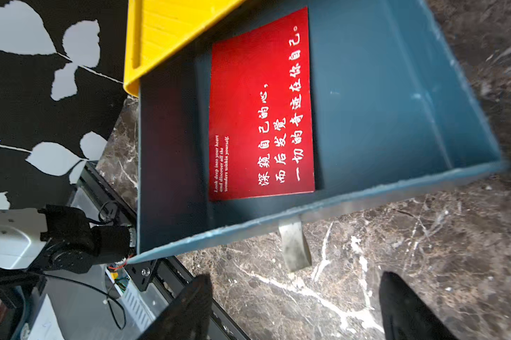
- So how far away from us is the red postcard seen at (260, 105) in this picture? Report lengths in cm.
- Approximately 19.6 cm.
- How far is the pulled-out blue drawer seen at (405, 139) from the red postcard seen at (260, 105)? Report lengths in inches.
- It comes to 4.4 in.
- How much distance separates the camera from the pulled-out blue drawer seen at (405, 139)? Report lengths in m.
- Somewhere near 0.143 m.
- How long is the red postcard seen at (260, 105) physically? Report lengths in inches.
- It measures roughly 5.4 in.
